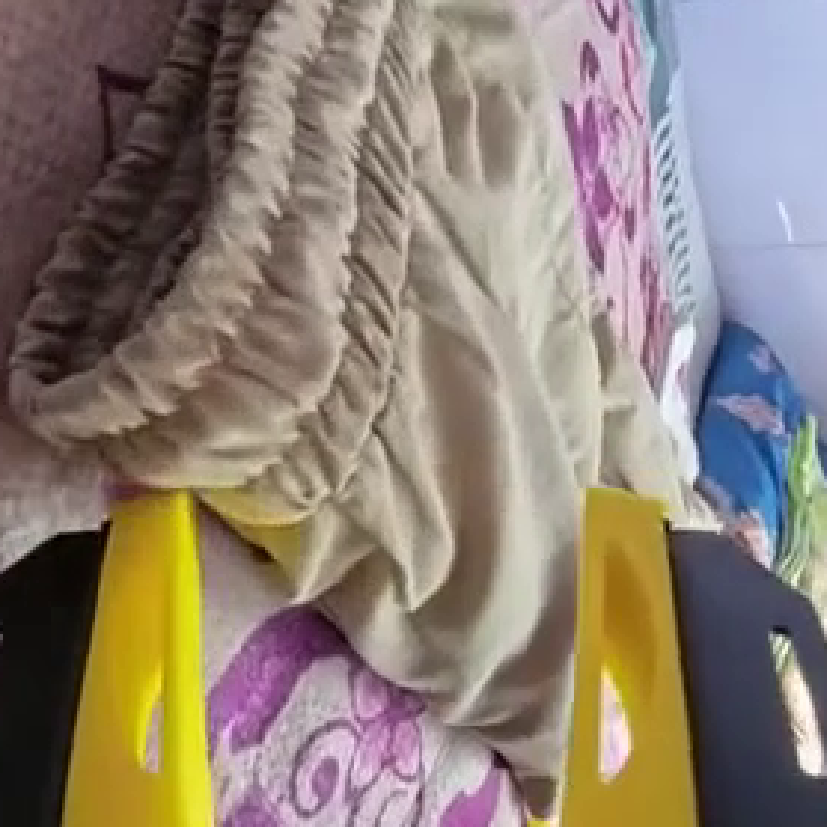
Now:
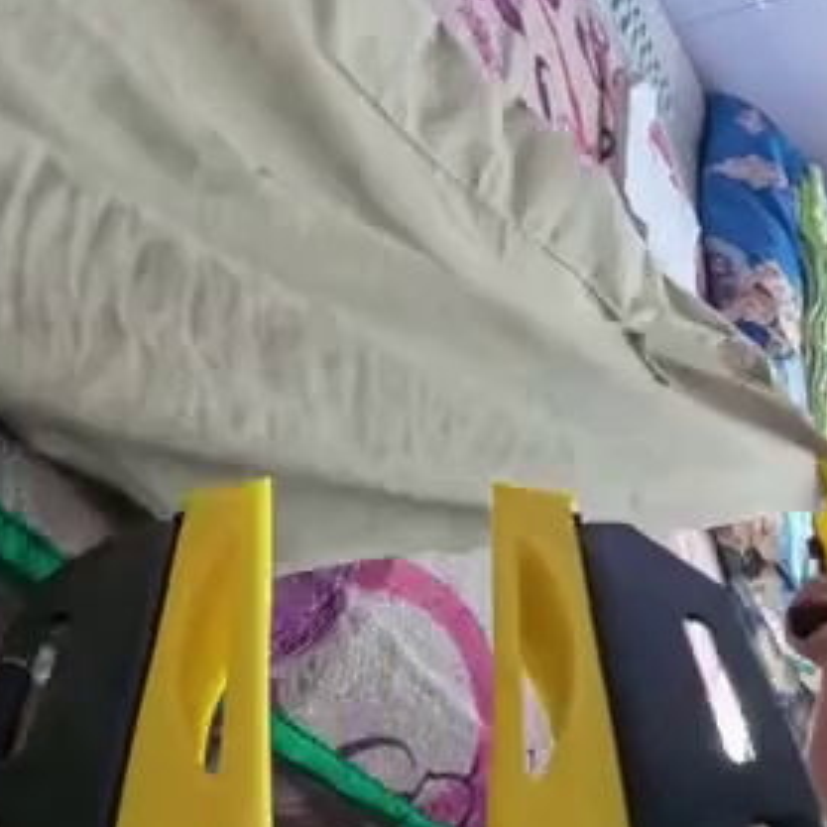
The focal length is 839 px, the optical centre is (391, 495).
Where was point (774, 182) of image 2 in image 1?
[771, 427]
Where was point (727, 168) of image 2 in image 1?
[730, 403]
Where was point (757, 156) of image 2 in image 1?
[760, 396]
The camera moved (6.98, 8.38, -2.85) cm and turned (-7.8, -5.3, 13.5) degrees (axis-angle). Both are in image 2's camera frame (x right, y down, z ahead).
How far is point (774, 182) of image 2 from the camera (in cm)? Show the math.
In image 1: (771, 427)
Lens distortion: too large to triangulate
Depth by eye: about 149.2 cm
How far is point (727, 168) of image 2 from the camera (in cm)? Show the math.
In image 1: (730, 403)
Lens distortion: too large to triangulate
Depth by eye: about 152.1 cm
